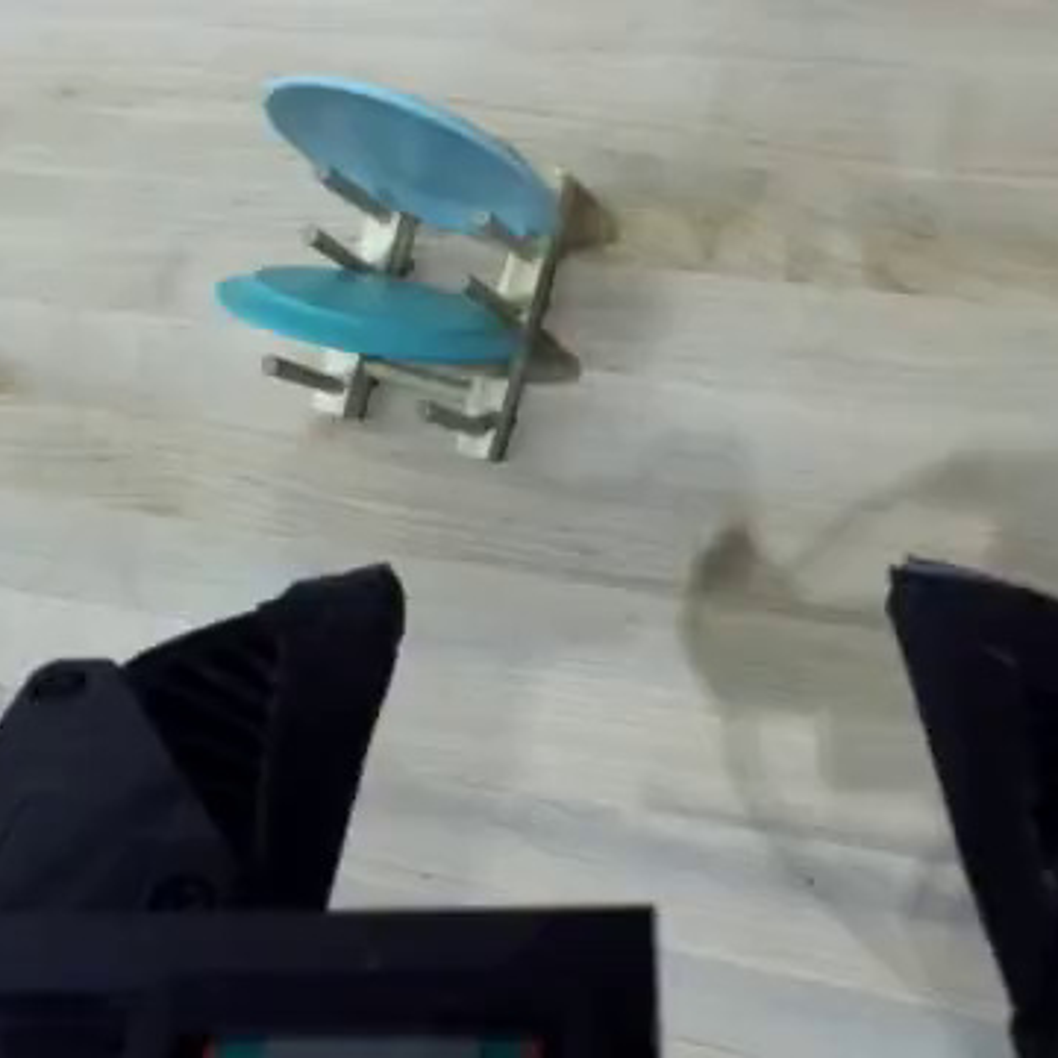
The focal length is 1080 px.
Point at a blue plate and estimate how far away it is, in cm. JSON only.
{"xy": [427, 163], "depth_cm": 39.0}
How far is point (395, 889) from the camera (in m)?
0.473
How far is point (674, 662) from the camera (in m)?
0.450
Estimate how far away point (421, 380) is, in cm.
46.4
